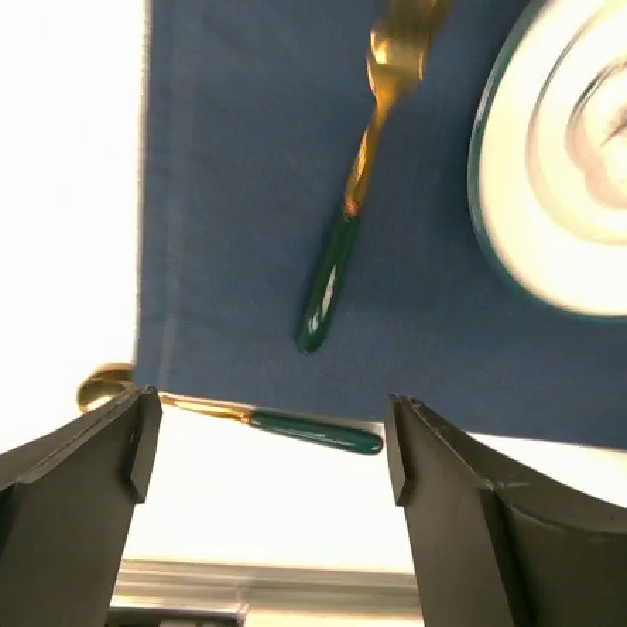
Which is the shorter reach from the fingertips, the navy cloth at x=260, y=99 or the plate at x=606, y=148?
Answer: navy cloth
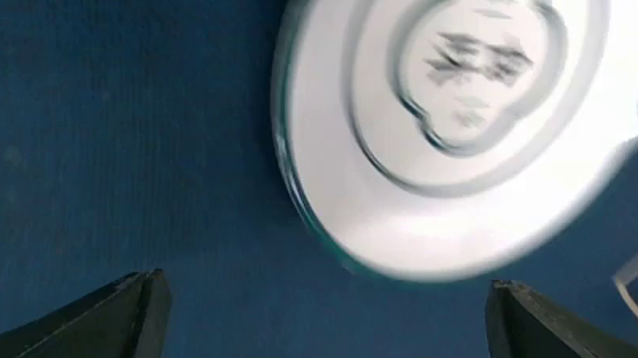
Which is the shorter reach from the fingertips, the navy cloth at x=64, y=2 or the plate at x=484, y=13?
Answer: navy cloth
